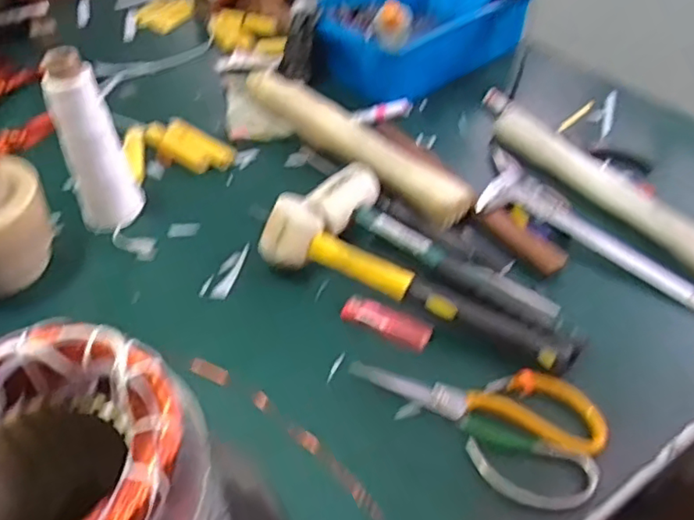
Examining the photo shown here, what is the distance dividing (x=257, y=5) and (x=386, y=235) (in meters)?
0.563

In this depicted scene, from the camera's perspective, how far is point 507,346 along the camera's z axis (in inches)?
18.60

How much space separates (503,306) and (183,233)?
1.058 feet

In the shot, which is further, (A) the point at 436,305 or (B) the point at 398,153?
(B) the point at 398,153

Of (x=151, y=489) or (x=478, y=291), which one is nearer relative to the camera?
(x=151, y=489)

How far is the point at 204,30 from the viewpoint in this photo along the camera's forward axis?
38.16 inches

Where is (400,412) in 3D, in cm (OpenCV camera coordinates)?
(4.1, 11.7, 45.8)

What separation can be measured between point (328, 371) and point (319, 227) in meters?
0.138

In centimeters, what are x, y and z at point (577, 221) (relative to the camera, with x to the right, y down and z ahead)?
(22.4, -3.7, 58.4)

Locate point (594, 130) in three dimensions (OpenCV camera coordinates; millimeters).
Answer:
(314, -164, 760)

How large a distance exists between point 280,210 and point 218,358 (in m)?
0.143

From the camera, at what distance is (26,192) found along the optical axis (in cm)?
52.1

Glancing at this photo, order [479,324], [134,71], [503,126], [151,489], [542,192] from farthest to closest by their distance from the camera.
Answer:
[134,71] > [503,126] > [542,192] > [479,324] > [151,489]

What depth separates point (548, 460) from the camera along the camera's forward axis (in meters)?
0.429

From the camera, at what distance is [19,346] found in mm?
287

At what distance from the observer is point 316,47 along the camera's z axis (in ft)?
2.583

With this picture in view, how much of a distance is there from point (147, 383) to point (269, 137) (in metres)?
0.484

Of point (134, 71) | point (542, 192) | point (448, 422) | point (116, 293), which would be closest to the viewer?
point (448, 422)

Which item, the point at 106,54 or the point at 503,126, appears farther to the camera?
the point at 106,54

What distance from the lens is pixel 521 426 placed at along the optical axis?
17.40 inches

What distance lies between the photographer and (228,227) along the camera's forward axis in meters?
0.603

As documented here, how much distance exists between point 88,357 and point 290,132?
0.483 meters

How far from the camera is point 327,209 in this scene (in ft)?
1.871
